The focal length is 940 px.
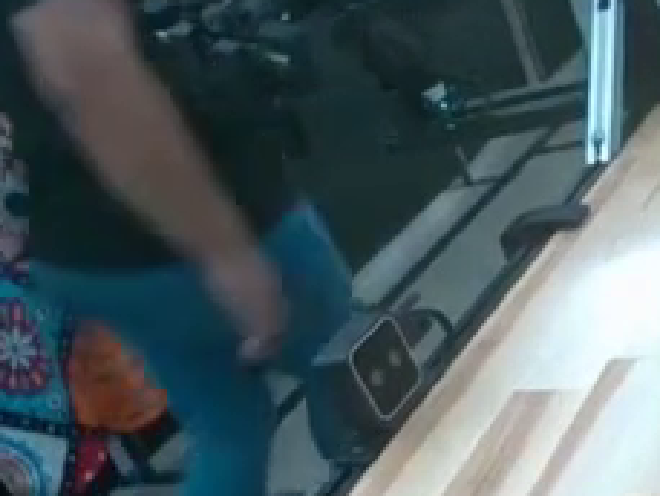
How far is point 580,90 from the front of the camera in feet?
2.864

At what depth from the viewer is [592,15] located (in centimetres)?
77.4

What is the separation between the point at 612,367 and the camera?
450 mm

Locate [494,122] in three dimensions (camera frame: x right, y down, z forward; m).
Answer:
(0.164, -0.122, 0.932)

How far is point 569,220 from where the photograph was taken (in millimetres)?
640

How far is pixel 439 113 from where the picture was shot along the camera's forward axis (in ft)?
3.177

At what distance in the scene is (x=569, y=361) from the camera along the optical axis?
1.552ft

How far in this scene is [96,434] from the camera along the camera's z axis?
2.425m

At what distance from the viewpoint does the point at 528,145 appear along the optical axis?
877 mm

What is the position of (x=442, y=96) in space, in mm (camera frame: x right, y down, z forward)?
(116, -151, 965)

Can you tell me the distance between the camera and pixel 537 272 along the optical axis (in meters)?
0.589

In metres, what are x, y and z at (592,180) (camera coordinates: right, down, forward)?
(0.199, -0.051, 0.701)
